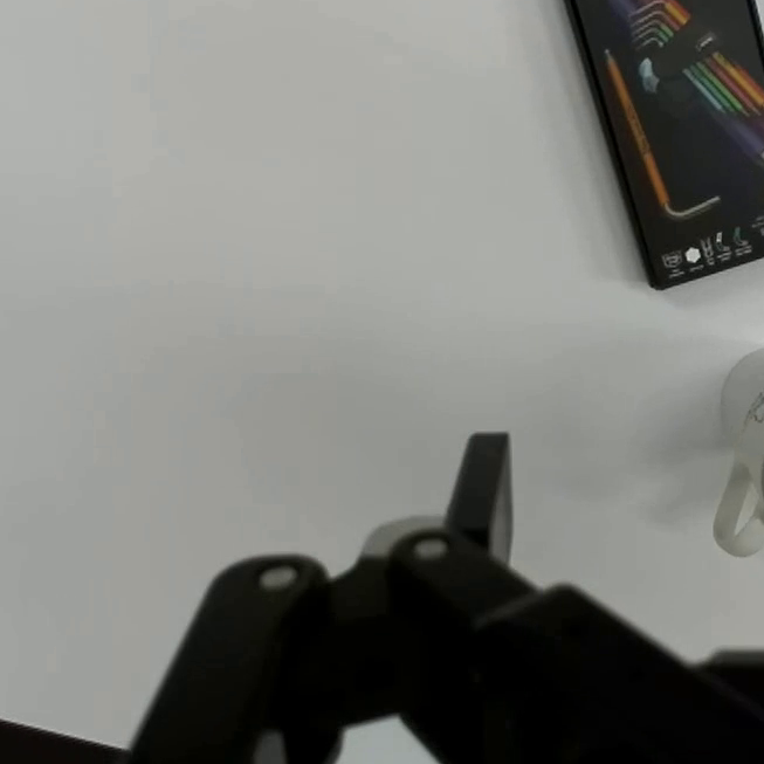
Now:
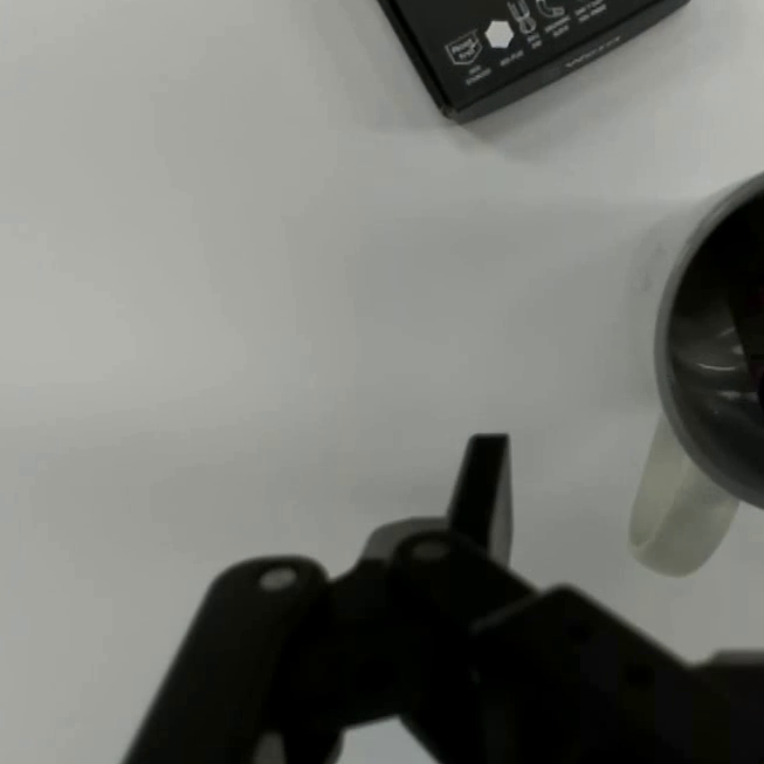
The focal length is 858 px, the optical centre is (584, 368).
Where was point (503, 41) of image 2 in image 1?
[694, 259]
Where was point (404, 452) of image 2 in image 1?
[578, 459]
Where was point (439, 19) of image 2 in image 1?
[663, 242]
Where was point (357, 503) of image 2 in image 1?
[544, 483]
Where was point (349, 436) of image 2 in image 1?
[548, 445]
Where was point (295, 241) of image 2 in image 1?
[543, 332]
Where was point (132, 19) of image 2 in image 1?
[481, 196]
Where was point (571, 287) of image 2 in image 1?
[693, 382]
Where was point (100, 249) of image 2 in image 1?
[432, 319]
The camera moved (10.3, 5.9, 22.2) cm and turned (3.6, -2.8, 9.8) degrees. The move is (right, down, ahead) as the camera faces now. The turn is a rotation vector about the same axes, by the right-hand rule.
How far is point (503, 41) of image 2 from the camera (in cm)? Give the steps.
Match in image 1: (694, 259)
Lens distortion: small
Corrected for the turn = (694, 259) rotated by (-3.6, 2.8, -9.8) degrees = (720, 292)
Parallax in y = 292 - 41 = 251 px
Pixels from centre = 292 - 368 = -76 px
Depth = (focal length * move down - pixels from centre * move ahead) / parallax = (858 * 5.9 - (-76) * 22.2) / 251 = (5062.2 - (-1687.2)) / 251 = 6749.4 / 251 = 26.9 cm
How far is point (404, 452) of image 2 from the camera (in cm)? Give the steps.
Match in image 1: (578, 459)
Lens distortion: small
Corrected for the turn = (578, 459) rotated by (-3.6, 2.8, -9.8) degrees = (640, 510)
Parallax in x = 640 - 404 = 236 px
Pixels from centre = 640 - 584 = 56 px
Depth = (focal length * move right - pixels from centre * move ahead) / parallax = (858 * 10.3 - 56 * 22.2) / 236 = (8837.4 - 1243.2) / 236 = 7594.2 / 236 = 32.2 cm
